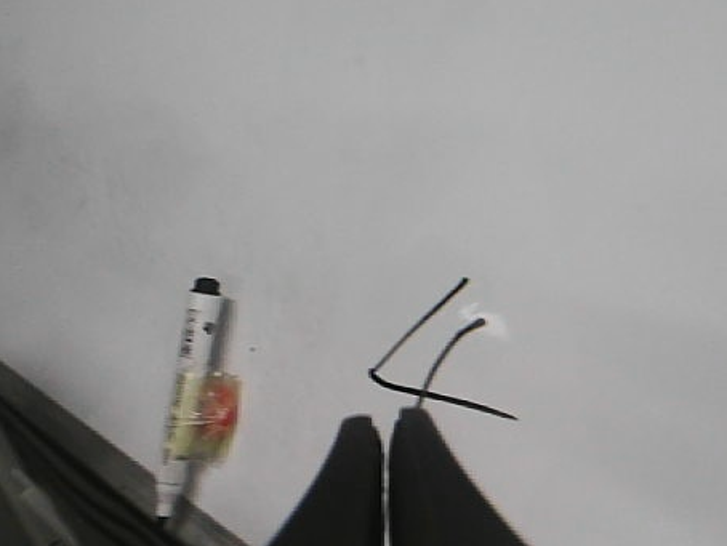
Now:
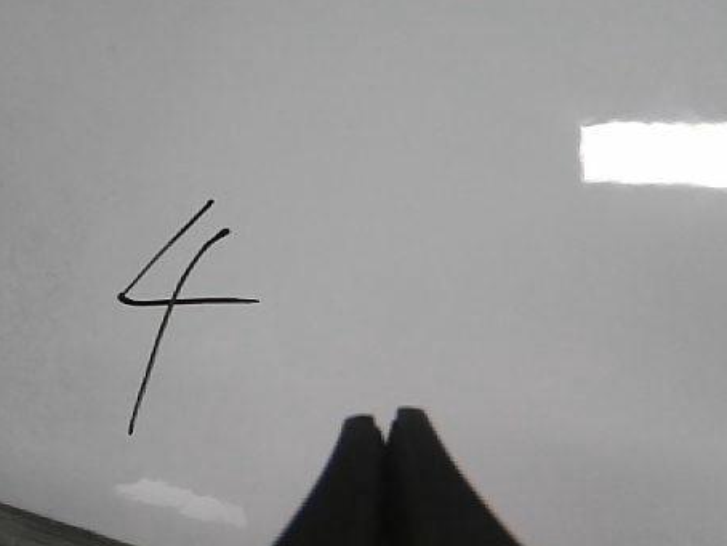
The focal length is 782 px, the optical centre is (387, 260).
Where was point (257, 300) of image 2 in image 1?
[514, 416]
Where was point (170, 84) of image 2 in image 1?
[419, 118]
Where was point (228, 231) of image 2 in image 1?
[483, 322]
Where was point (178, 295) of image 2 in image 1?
[429, 387]
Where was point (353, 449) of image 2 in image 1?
on the gripper
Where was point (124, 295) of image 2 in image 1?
[374, 372]
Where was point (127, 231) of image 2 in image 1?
[376, 297]
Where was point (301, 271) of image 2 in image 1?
[570, 394]
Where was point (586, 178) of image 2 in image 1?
out of view
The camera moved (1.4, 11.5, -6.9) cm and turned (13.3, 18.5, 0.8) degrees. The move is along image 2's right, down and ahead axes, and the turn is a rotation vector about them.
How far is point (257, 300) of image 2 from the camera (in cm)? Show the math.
Same point in image 1: (514, 416)
Lens distortion: small
With the camera's turn undone = (514, 416) rotated by (-13.3, -18.5, -0.8) degrees = (262, 619)
Parallax in y = 619 - 300 = 319 px
Pixels from centre = 619 - 260 = 359 px
Depth = (focal length × move down - pixels from centre × move ahead) / parallax = (782 × 11.5 - 359 × (-6.9)) / 319 = (8993 - (-2477.1)) / 319 = 11470.1 / 319 = 36.0 cm
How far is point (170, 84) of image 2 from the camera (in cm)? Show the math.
Same point in image 1: (419, 118)
Lens distortion: small
With the camera's turn undone = (419, 118) rotated by (-13.3, -18.5, -0.8) degrees = (160, 302)
Parallax in y = 302 - 84 = 218 px
Pixels from centre = 302 - 260 = 42 px
Depth = (focal length × move down - pixels from centre × move ahead) / parallax = (782 × 11.5 - 42 × (-6.9)) / 218 = (8993 - (-289.8)) / 218 = 9282.8 / 218 = 42.6 cm
